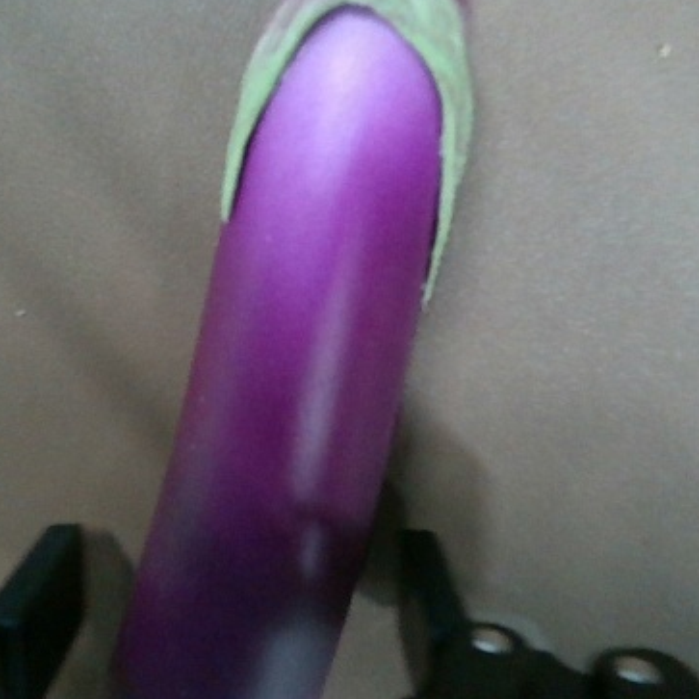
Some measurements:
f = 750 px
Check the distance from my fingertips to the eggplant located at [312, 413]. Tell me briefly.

approx 7.4cm

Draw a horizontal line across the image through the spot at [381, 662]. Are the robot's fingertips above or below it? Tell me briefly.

In the image, the robot's fingertips are above the spot at [381, 662].

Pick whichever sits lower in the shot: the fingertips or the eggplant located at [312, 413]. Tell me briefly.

In the shot, the fingertips appear lower than the eggplant located at [312, 413].

